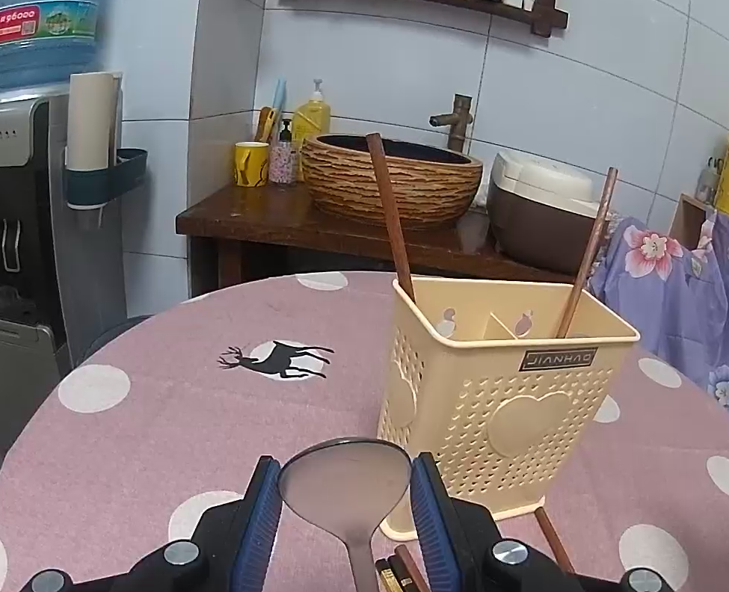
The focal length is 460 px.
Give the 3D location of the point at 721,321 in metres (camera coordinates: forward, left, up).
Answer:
(0.825, -0.829, -0.028)

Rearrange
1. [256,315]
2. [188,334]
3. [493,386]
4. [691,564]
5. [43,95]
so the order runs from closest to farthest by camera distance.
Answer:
1. [493,386]
2. [691,564]
3. [188,334]
4. [256,315]
5. [43,95]

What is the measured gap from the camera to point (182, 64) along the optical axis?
2.507 feet

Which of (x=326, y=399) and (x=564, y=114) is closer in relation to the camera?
(x=326, y=399)

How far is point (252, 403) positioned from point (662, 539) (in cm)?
36.9

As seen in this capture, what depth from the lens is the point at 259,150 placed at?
1.061m

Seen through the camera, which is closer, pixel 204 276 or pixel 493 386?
pixel 493 386

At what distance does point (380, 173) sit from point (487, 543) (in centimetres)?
19.8

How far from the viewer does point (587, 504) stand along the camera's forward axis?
1.009ft

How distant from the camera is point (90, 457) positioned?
0.284 m

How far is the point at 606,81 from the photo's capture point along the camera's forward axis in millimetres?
1059

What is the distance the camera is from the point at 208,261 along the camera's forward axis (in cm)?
100.7

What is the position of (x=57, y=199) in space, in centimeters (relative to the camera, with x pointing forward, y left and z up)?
(65.0, 52.2, 18.2)

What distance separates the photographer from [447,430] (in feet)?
0.745

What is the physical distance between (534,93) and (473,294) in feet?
3.520

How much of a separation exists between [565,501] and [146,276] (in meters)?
0.945

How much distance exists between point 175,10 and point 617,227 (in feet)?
3.285

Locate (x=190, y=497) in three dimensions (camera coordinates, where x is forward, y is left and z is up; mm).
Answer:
(272, 118, -134)

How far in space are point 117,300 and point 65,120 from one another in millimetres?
461

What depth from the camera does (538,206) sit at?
2.457 ft

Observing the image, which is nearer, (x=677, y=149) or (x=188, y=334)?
(x=188, y=334)

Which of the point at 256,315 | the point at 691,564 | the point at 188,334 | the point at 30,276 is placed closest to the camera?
the point at 691,564

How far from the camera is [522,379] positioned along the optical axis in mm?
221
